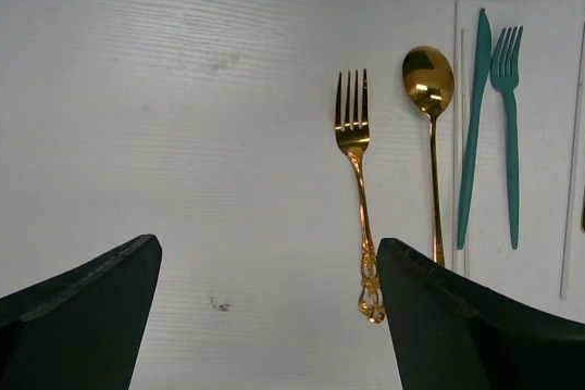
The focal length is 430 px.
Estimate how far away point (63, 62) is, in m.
0.30
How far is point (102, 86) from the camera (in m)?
0.31
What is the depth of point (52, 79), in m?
0.30
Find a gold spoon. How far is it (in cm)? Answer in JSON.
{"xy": [430, 80], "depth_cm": 32.2}
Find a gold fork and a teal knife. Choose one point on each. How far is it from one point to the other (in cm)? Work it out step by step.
Gold fork: pixel (351, 130), depth ≈ 32.7 cm
Teal knife: pixel (482, 54), depth ≈ 33.1 cm
Offset across the image ≈ 12.0 cm
Depth offset = 33.1 - 32.7 = 0.4 cm
Straight-line distance = √(offset across the image² + depth offset²) = √(12.0² + 0.4²) = 12.0 cm
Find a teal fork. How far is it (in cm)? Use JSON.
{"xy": [503, 60], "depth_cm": 33.3}
